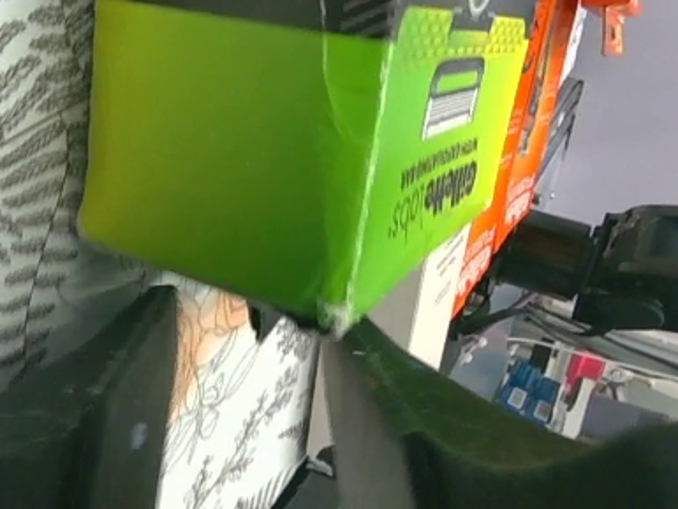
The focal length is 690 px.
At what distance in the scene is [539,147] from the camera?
46.4cm

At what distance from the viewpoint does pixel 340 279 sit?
10.2cm

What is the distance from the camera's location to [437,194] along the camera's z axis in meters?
0.14

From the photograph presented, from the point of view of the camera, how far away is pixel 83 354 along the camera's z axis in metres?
0.10

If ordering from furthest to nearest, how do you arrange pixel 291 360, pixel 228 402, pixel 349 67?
pixel 291 360 > pixel 228 402 > pixel 349 67

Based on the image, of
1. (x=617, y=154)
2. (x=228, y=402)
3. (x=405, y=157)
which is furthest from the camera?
(x=617, y=154)

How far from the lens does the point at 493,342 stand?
754 millimetres

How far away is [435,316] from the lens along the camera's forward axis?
260mm

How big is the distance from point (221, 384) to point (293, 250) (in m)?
0.10

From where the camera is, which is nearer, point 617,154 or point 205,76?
point 205,76

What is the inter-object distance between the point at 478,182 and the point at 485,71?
30mm

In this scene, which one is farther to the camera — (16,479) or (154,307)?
(154,307)

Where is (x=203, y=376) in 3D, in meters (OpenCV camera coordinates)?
(-0.037, 0.033, 0.184)

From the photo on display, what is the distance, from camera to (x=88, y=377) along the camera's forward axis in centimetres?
9.0

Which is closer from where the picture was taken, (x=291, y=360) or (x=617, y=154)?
(x=291, y=360)

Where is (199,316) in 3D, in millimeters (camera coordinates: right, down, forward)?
(-35, 16, 174)

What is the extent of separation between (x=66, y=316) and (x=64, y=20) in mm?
54

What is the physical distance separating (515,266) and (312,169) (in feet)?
1.54

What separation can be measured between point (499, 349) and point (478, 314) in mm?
311

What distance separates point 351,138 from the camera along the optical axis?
0.311 ft

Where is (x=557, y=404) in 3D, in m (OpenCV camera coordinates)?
(0.278, 0.191, 0.936)

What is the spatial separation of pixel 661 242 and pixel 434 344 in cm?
29.7

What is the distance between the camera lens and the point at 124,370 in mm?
94
